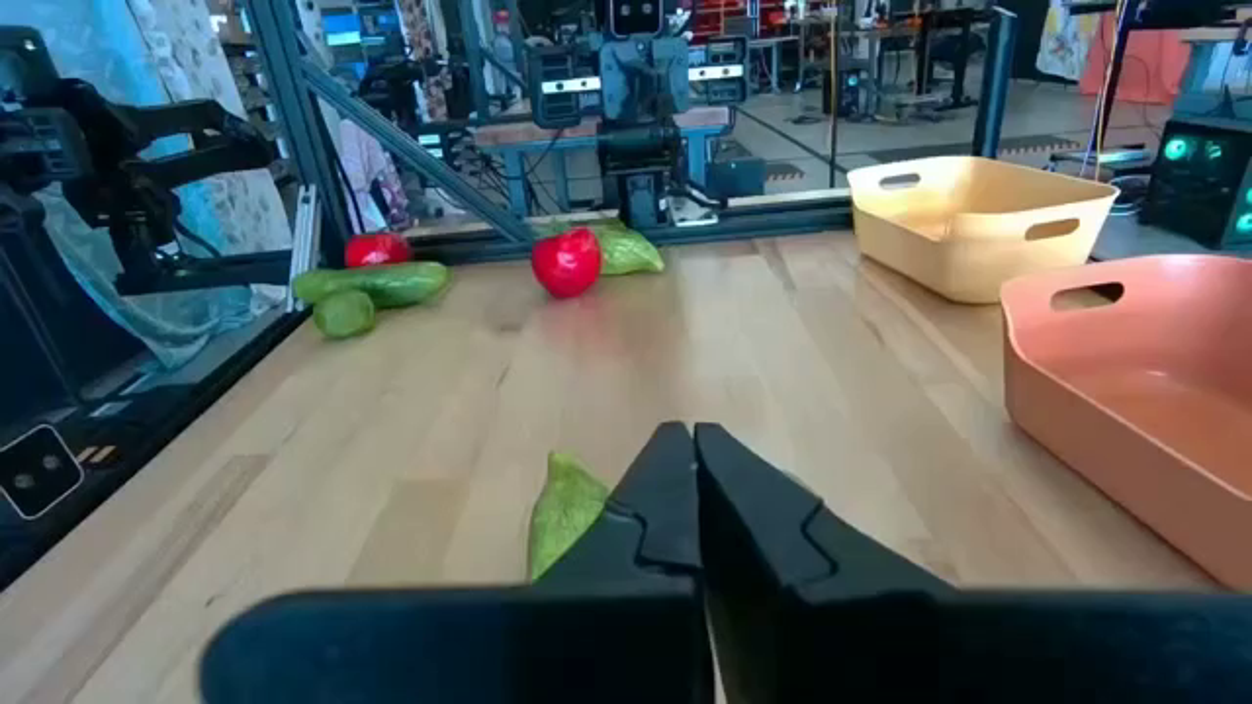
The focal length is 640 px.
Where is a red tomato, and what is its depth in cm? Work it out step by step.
Location: (562, 255)
Edges: (534, 275), (599, 253)
Apparent size = sqrt((599 - 534)^2 + (275 - 253)^2) = 69 px
Real size: about 6.6 cm
Distance from the camera = focal length * real size / apparent size = 640 * 6.6 / 69 = 61.2 cm
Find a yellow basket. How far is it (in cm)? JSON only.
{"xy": [971, 221], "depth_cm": 47.4}
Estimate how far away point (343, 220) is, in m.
0.733
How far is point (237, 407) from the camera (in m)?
0.477
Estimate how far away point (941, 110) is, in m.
4.763
